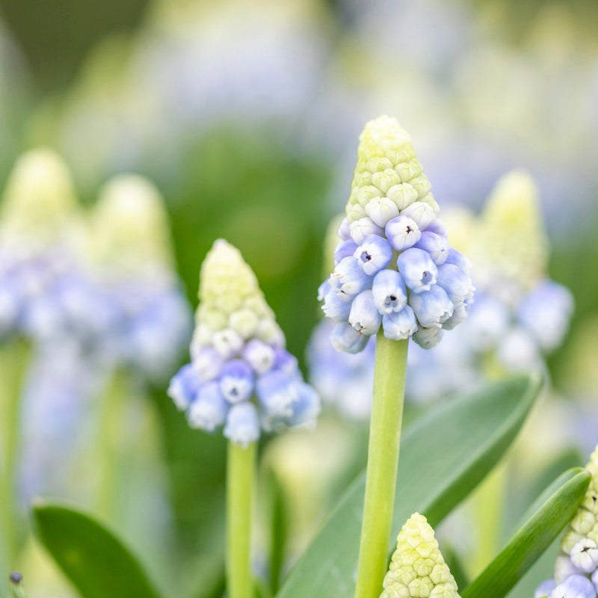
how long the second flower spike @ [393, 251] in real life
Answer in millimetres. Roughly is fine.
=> Around 34 millimetres.
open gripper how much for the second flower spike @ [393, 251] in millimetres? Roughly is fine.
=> Around 20 millimetres.
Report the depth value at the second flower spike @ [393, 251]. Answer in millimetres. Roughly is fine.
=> Around 219 millimetres.
